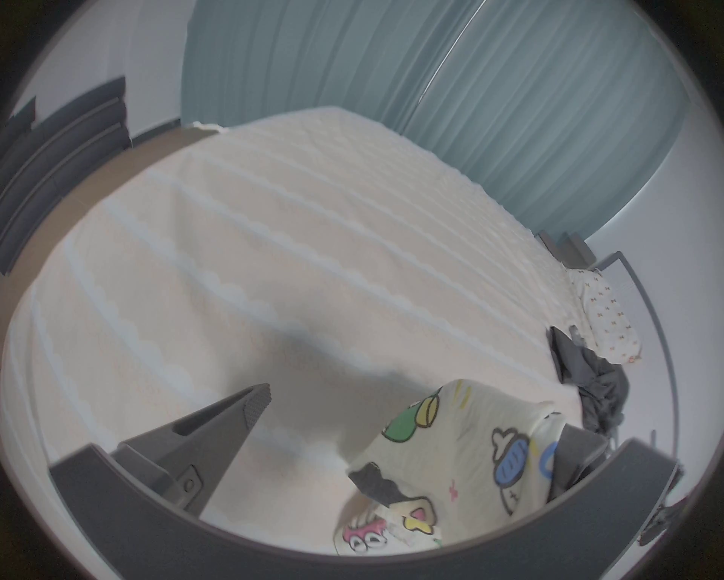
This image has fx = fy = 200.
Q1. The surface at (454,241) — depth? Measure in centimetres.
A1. 33.7 centimetres, roughly.

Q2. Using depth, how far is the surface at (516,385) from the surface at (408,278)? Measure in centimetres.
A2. Around 22.5 centimetres.

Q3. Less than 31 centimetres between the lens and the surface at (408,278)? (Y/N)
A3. Y.

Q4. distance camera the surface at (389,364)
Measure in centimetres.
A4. It's about 16.5 centimetres away.

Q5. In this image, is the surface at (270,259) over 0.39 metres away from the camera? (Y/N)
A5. N.

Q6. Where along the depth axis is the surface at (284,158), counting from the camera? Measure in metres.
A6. About 0.276 metres.

